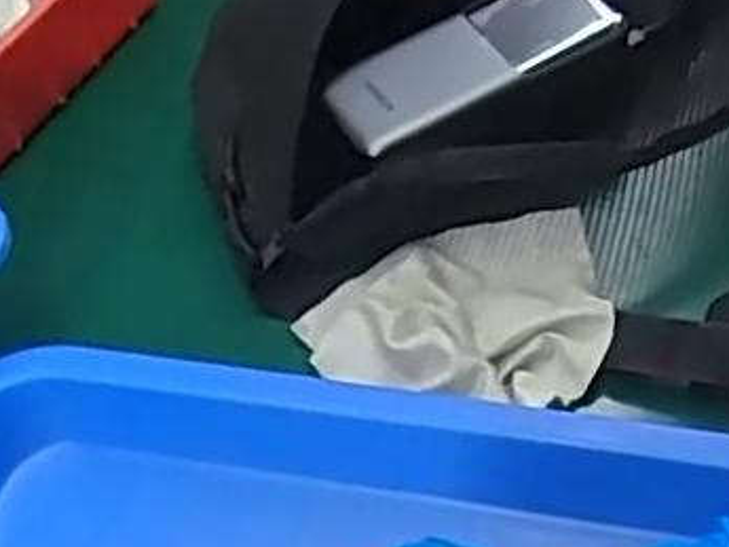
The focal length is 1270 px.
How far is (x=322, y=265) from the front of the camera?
536mm

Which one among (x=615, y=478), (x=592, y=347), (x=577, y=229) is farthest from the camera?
(x=577, y=229)

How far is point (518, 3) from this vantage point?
1.772 ft

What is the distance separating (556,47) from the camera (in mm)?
522

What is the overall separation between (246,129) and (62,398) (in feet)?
0.47

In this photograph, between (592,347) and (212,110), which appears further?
(212,110)

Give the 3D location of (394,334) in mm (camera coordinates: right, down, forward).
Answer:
(11, 23, 485)

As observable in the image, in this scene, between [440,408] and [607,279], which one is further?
[607,279]

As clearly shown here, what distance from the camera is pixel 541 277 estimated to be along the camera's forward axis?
0.50 metres

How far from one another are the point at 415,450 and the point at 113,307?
297 millimetres

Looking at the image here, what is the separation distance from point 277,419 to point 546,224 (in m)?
0.15

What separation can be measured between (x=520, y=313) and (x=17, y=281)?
29.3 cm

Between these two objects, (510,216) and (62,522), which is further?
(510,216)

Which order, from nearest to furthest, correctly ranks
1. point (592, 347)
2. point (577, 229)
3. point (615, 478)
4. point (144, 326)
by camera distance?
point (615, 478) → point (592, 347) → point (577, 229) → point (144, 326)

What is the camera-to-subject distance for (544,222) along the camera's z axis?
531 millimetres

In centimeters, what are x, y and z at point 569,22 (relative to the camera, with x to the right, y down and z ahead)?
(8.6, -10.6, 53.0)

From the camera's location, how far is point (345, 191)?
0.50 meters

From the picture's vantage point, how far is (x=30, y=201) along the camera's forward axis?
65.6 centimetres

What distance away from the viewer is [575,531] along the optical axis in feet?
1.44

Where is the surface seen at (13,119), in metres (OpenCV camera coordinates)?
(-0.154, -0.068, 0.583)

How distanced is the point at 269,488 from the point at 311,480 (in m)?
0.02

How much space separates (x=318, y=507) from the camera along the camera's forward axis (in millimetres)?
464

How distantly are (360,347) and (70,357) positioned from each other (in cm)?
10.6
